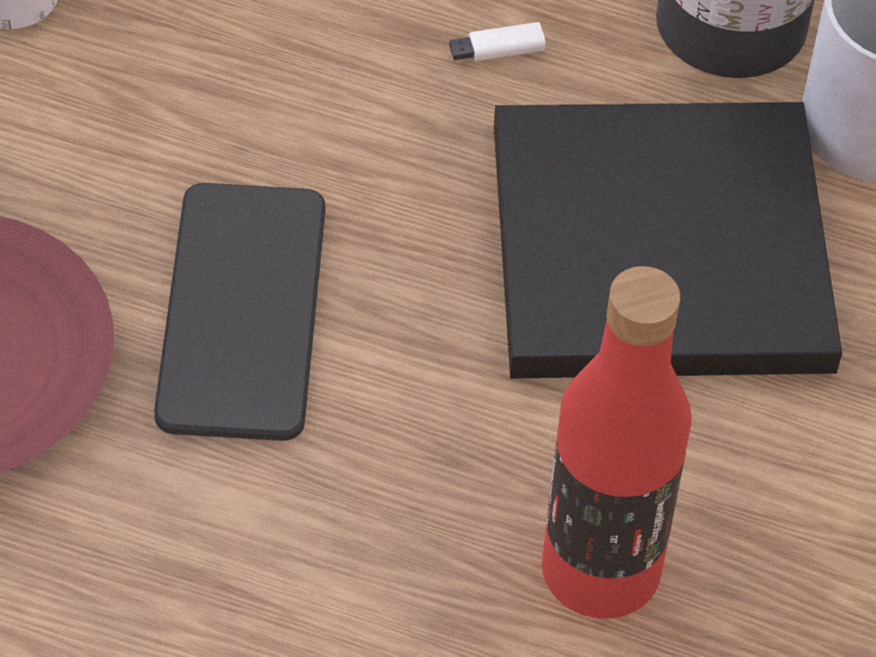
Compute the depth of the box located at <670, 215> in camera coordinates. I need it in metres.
1.42

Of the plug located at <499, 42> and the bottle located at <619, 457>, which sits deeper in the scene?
plug

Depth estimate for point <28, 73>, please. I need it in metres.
1.49

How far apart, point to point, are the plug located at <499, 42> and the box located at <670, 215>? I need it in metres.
0.16

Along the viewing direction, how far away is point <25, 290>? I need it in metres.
1.40

